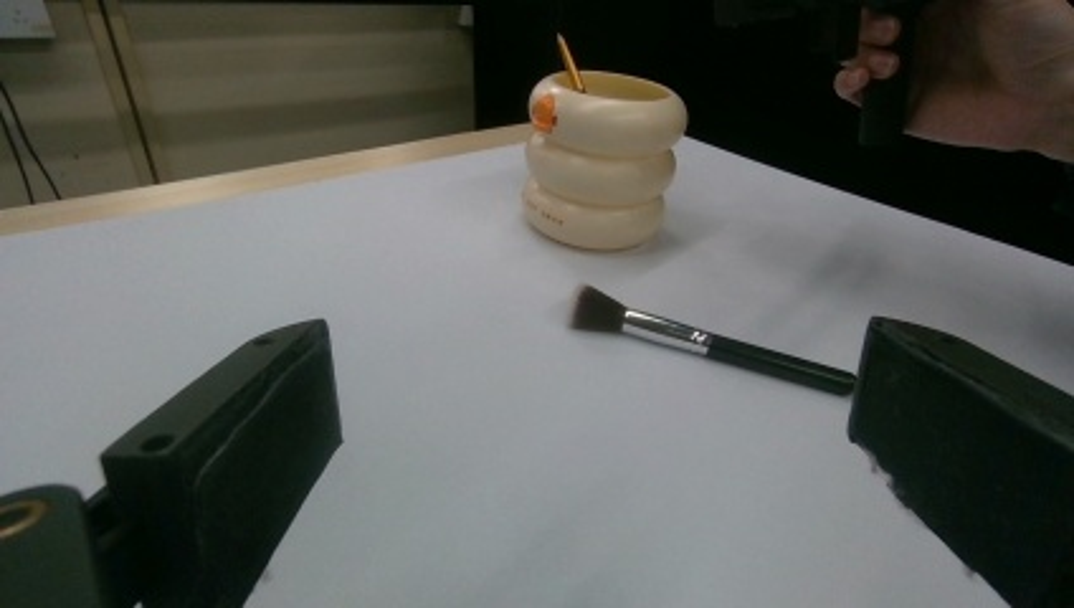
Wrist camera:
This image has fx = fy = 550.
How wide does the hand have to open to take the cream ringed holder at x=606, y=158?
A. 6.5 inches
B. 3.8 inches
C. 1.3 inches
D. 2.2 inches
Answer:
B.
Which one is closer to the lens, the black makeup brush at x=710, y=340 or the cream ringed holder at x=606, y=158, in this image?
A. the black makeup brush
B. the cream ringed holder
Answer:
A.
